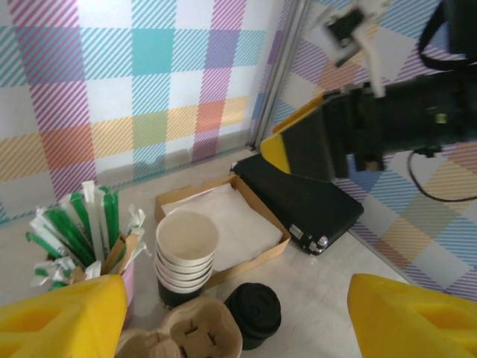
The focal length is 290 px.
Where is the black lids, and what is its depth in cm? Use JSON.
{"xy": [253, 313], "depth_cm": 44.4}
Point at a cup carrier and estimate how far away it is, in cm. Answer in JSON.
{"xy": [201, 339], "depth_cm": 44.1}
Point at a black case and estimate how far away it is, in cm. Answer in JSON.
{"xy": [305, 201], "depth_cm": 68.3}
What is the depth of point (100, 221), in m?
0.391
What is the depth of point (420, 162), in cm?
64.5
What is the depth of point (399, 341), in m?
0.067
